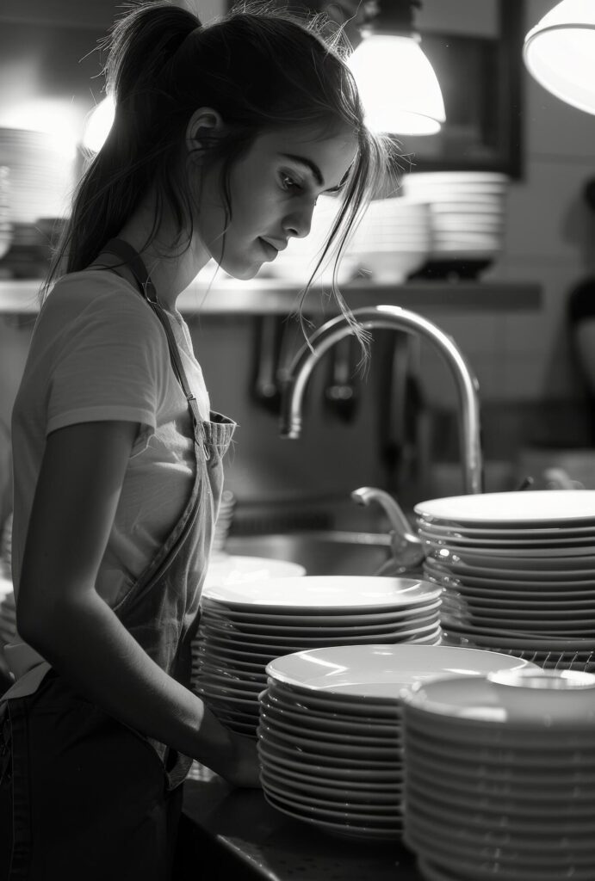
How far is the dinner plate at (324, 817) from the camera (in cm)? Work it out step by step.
Edges: (265, 801), (401, 819)
Real size ≈ 12.5 cm
Size in pixels = √((401 − 265)² + (819 − 801)²) = 137 px
Focal length ≈ 2080 px
Distance = focal length × real size / size in pixels = 2080 × 12.5 / 137 = 189.8 cm
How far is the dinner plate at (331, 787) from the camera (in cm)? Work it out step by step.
Edges: (261, 781), (401, 791)
Real size ≈ 12.8 cm
Size in pixels = √((401 − 261)² + (791 − 781)²) = 140 px
Distance = focal length × real size / size in pixels = 2080 × 12.8 / 140 = 190.2 cm
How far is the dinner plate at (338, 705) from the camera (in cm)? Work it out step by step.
Edges: (260, 697), (398, 720)
Real size ≈ 12.8 cm
Size in pixels = √((398 − 260)² + (720 − 697)²) = 140 px
Distance = focal length × real size / size in pixels = 2080 × 12.8 / 140 = 190.2 cm
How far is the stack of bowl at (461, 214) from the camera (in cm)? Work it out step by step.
Edges: (402, 194), (506, 194)
Real size ≈ 17.8 cm
Size in pixels = 506 − 402 = 104 px
Distance = focal length × real size / size in pixels = 2080 × 17.8 / 104 = 356.0 cm
